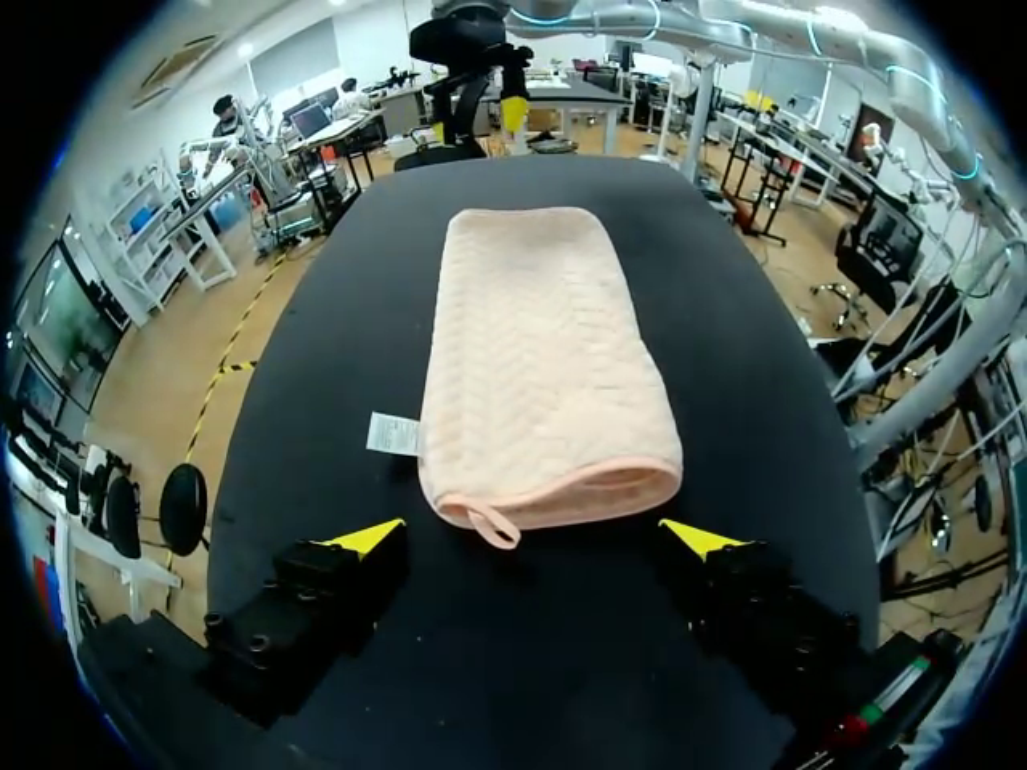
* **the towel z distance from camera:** 9.3 inches
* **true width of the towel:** 6.6 inches
